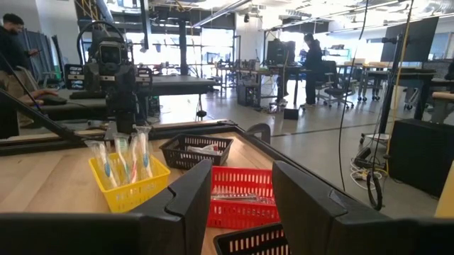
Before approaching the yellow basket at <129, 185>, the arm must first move 0.166 m left and 0.162 m down.
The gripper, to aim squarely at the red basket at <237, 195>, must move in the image down.
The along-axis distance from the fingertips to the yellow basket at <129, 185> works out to 0.221 m.
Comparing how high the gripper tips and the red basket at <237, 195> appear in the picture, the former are higher.
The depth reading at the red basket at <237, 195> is 0.427 m.
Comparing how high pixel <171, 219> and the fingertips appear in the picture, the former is lower.
